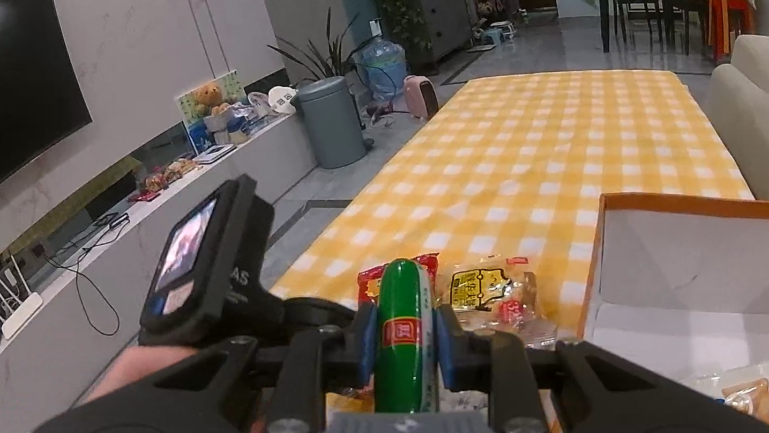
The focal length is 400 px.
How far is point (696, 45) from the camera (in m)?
2.494
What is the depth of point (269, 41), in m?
1.889
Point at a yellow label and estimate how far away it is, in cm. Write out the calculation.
Location: (471, 288)
Endpoints: (450, 288), (505, 288)
Size in pixels = 505 - 450 = 55 px
Actual size ≈ 4.8 cm
Distance = focal length · actual size / size in pixels = 400 · 4.8 / 55 = 34.9 cm
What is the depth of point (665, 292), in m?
0.276
